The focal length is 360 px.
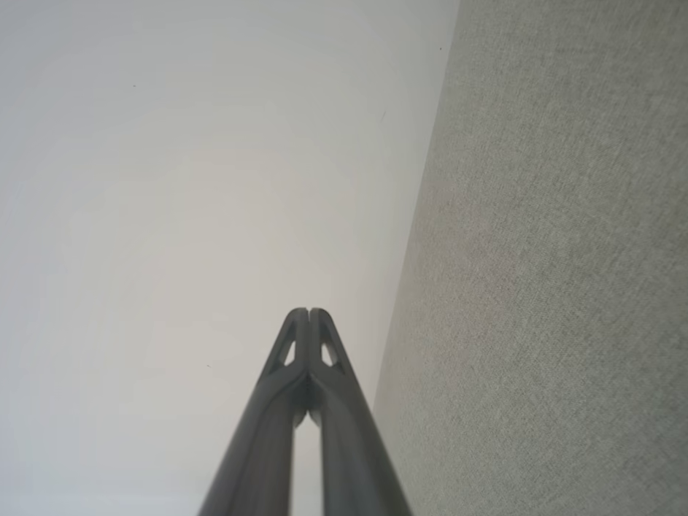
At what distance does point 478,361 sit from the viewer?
249 millimetres

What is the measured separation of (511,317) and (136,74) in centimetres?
49.9

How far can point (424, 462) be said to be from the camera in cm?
34.5

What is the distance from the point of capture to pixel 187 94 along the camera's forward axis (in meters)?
0.46

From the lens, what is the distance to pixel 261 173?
0.51m

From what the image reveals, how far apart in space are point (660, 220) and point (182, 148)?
49.8 centimetres

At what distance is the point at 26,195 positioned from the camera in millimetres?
461

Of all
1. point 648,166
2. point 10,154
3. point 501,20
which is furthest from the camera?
point 10,154

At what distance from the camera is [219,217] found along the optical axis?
0.52 m

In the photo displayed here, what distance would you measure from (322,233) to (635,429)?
44.9 centimetres

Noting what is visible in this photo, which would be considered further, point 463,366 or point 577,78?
point 463,366

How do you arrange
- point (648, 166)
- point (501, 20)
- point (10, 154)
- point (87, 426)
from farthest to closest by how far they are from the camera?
point (87, 426)
point (10, 154)
point (501, 20)
point (648, 166)

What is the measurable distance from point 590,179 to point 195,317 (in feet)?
1.84

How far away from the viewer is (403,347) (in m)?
0.41

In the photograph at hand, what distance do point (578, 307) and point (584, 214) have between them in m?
0.04

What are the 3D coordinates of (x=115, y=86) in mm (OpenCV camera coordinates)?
(-293, -221, 432)

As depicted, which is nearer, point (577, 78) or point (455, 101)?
point (577, 78)

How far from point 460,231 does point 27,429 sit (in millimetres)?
837

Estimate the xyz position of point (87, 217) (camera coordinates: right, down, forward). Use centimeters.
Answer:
(-37.4, -5.8, 48.9)

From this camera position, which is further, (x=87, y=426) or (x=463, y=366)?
(x=87, y=426)

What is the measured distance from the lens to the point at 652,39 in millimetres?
136

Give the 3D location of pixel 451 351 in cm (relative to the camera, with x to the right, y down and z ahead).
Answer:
(8.1, 7.2, 28.7)

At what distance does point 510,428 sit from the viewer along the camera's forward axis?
21.6 centimetres
